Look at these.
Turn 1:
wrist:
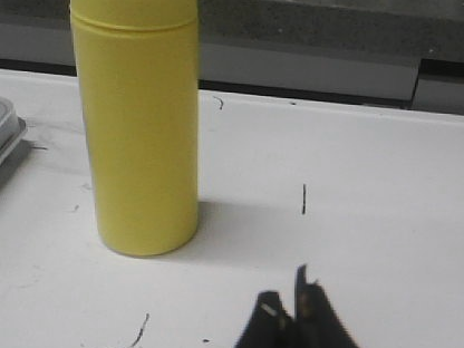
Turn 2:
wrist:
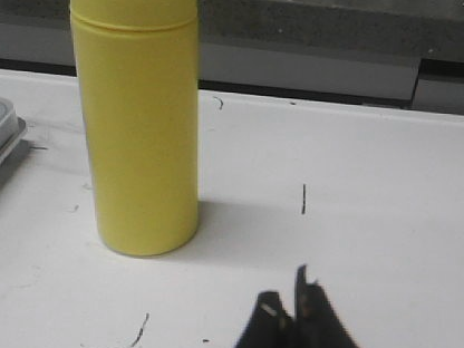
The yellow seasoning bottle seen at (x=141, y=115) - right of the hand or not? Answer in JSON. {"value": false}
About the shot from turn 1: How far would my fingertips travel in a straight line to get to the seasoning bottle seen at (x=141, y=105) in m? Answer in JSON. {"value_m": 0.189}
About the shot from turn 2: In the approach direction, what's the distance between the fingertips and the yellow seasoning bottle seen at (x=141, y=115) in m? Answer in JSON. {"value_m": 0.175}
